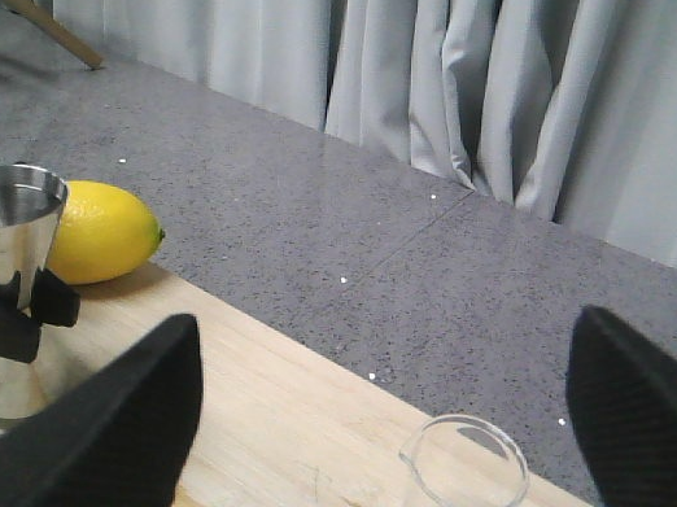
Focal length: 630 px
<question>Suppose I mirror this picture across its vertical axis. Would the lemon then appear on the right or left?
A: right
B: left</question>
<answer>A</answer>
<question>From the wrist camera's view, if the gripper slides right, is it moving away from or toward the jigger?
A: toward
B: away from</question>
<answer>B</answer>
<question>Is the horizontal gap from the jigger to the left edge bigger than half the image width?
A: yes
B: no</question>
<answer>B</answer>
